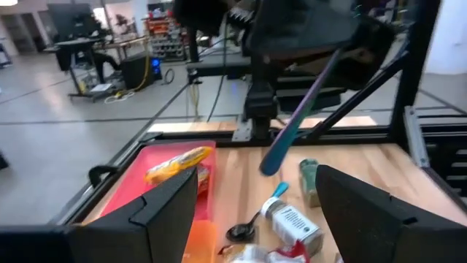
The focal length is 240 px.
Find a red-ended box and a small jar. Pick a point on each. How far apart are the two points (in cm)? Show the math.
Red-ended box: at (155, 154), depth: about 61.3 cm
Small jar: at (294, 227), depth: about 37.3 cm
Difference in the image plane: about 31.6 cm
Depth difference = 61.3 - 37.3 = 24.0 cm
Straight-line distance = sqrt(difference in the image plane^2 + depth difference^2) = sqrt(31.6^2 + 24.0^2) = 39.7 cm
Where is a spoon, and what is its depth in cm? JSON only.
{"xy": [241, 234], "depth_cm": 40.3}
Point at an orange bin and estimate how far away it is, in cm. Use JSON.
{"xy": [200, 249], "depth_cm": 39.0}
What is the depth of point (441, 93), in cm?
300.5
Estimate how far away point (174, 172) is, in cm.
48.0
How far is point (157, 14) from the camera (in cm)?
542.3
